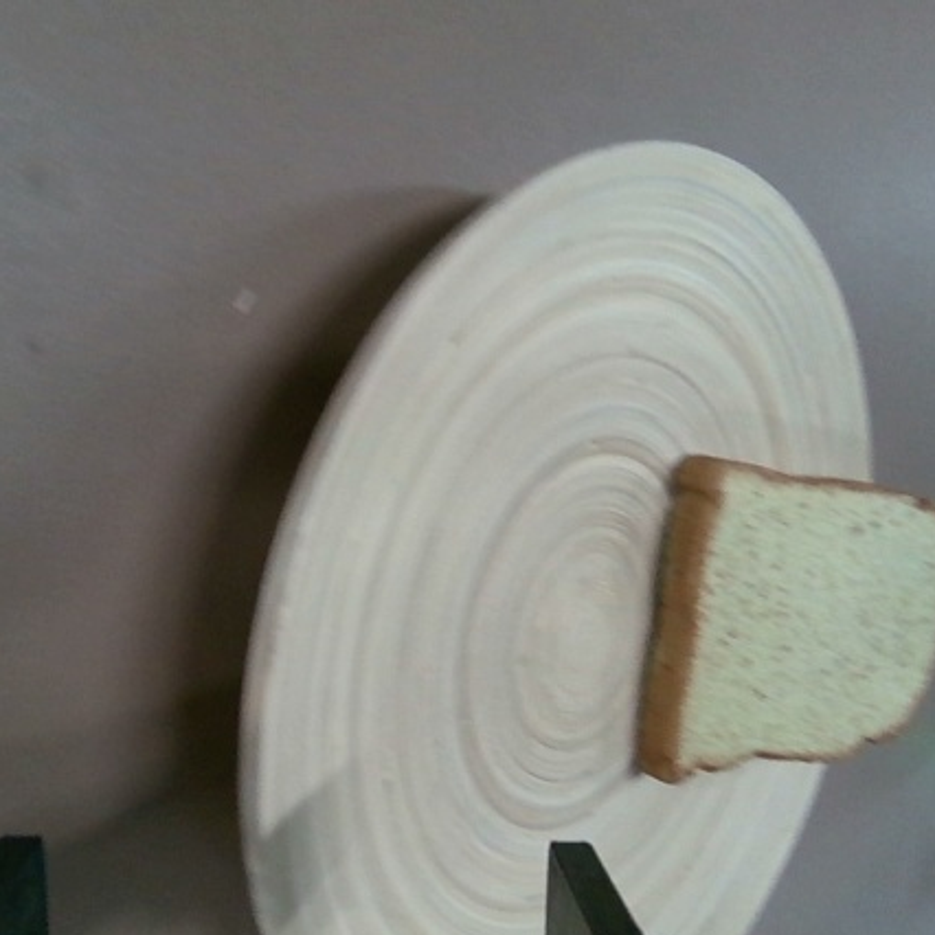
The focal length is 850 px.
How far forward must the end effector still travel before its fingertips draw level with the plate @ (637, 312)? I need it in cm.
10.4 centimeters more.
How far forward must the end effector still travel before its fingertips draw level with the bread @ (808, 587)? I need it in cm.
15.0 centimeters more.
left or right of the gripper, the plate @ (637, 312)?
Looks like right.
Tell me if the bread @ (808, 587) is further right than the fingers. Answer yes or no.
Yes.
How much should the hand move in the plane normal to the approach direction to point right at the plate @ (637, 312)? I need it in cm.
The alignment correction needed for the plate @ (637, 312) in the tool frame is 9.6 centimeters to the right and 12.1 centimeters up.
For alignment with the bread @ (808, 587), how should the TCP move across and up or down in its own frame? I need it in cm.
Move the gripper 17.7 centimeters to the right and 3.0 centimeters up.
